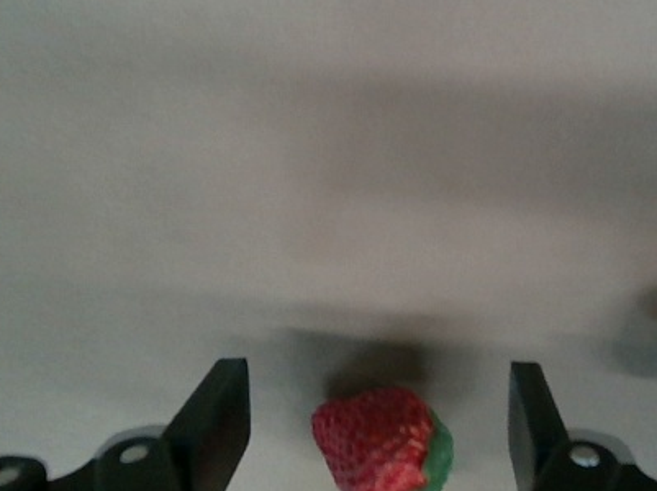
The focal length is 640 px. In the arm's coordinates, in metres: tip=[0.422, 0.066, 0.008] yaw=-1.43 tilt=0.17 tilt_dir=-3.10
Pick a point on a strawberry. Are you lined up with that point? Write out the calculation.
Strawberry: at (385, 447)
Where the gripper would land: (387, 354)
Offset right in the image ≈ 0.001 m
Offset up in the image ≈ -0.008 m
Image right, in the arm's axes = (cos(yaw), sin(yaw)) = (cos(-1.43), sin(-1.43)) = (0.140, -0.990)
Image up, in the arm's axes = (-sin(yaw), cos(yaw)) = (0.990, 0.140)
Move = offset right × image right + offset up × image up = 0.001 × (0.140, -0.990) + (-0.008) × (0.990, 0.140) = (-0.008, -0.002) m
Target = tip + move = (0.422, 0.066) + (-0.008, -0.002) = (0.414, 0.064) m
Length of the move = √((-0.008)² + (-0.002)²) = 0.008 m
Lined up (within 0.02 m)? 0.008 < 0.02, so yes
